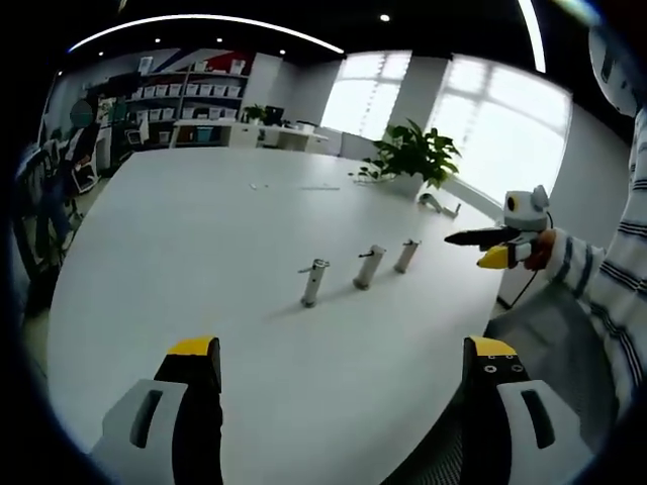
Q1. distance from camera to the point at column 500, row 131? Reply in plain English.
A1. 66 in or so.

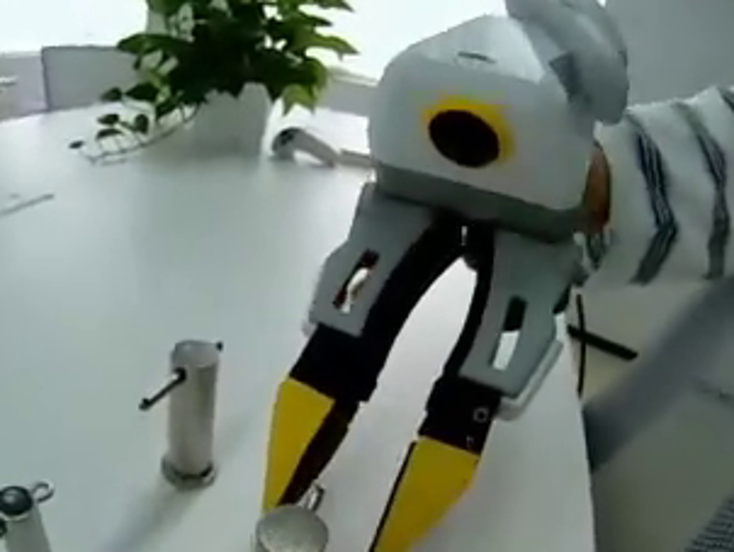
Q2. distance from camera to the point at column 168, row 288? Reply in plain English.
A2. 15 in or so.

